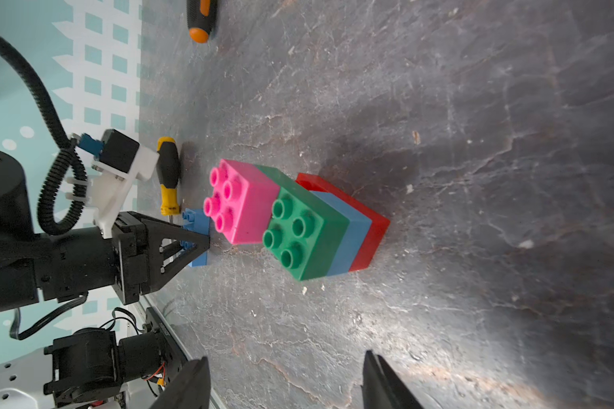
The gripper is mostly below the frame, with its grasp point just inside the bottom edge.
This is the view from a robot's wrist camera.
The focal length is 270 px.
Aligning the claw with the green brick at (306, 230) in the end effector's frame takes 10 mm to the right and 36 mm up.
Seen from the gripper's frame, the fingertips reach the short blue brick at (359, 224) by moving 38 mm to the right, 31 mm up and 56 mm forward.
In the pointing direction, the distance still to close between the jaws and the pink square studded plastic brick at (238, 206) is 58 mm.
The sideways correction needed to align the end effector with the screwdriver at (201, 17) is 92 mm to the left.
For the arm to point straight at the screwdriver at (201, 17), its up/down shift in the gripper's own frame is 153 mm up.
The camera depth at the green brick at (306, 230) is 115 mm.
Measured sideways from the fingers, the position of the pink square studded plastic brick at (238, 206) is 22 mm to the left.
